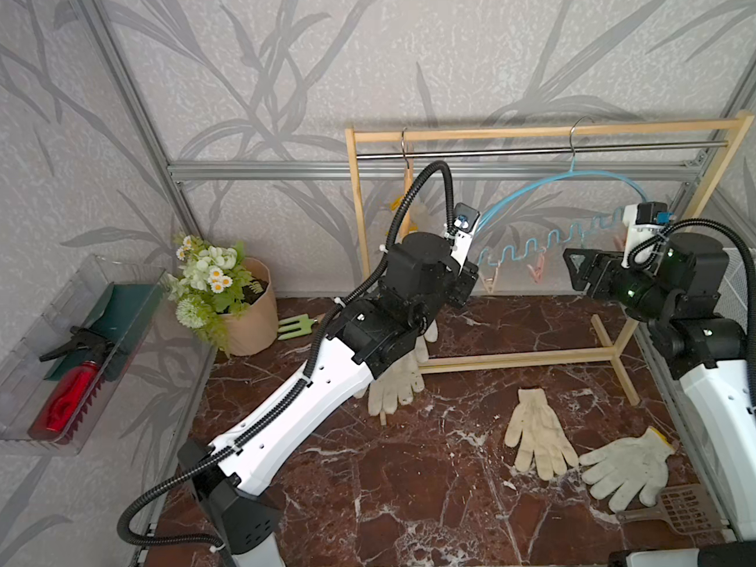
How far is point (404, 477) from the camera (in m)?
0.90
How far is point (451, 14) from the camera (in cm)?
76.1
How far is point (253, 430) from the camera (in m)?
0.43
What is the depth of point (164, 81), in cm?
83.4
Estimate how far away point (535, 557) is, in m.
0.80
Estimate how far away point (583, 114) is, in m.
0.89
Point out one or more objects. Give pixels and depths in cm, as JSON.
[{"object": "wooden clothes rack", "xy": [743, 120], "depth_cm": 63.8}, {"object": "green trowel scoop", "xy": [115, 320], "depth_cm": 73.9}, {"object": "red spray bottle", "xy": [70, 395], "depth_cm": 60.8}, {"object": "potted white flower plant", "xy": [229, 295], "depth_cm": 88.8}, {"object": "white glove", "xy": [620, 468], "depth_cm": 90.6}]
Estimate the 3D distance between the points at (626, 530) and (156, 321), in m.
0.96
